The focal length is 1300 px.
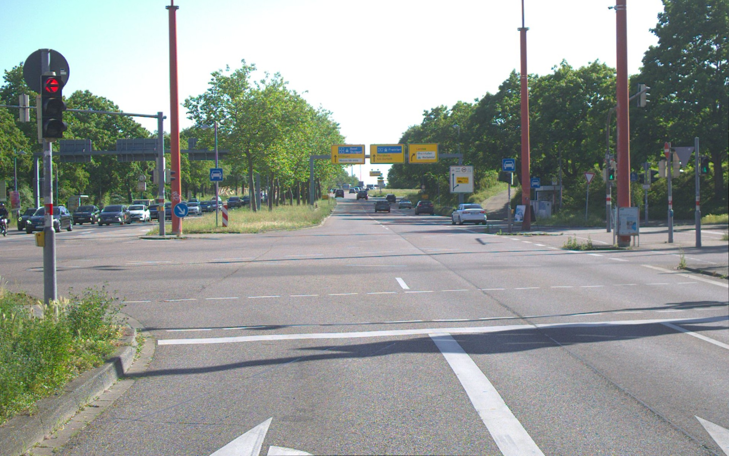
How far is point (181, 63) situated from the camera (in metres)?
58.0

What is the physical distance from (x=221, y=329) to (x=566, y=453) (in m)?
8.17

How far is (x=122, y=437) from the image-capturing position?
8430 millimetres

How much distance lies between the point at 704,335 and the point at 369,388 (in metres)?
5.68

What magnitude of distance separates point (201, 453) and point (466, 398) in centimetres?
285

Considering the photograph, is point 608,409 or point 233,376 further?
point 233,376

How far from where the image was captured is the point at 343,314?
18045 mm

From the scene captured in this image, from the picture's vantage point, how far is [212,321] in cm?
1683

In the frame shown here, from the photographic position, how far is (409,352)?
13201 mm

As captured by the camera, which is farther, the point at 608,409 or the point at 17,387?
the point at 608,409

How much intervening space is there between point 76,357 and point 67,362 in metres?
0.10

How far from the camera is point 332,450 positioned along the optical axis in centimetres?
794

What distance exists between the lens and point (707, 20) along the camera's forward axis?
7538 cm

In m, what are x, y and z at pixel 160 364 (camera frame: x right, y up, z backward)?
(-1.87, -1.30, -12.07)

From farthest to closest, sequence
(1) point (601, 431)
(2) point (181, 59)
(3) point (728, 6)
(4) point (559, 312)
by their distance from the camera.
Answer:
(3) point (728, 6) → (2) point (181, 59) → (4) point (559, 312) → (1) point (601, 431)

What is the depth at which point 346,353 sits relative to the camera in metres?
13.0

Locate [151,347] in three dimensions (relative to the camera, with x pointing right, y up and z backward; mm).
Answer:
(-2157, -1264, -13347)

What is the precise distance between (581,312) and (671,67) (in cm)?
6203

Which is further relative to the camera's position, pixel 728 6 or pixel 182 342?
pixel 728 6

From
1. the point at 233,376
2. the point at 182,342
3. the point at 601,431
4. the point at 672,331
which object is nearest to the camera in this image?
the point at 601,431

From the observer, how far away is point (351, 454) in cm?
793

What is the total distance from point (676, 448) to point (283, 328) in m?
8.05

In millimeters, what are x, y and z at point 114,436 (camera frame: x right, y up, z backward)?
(-1610, -1374, -8461)
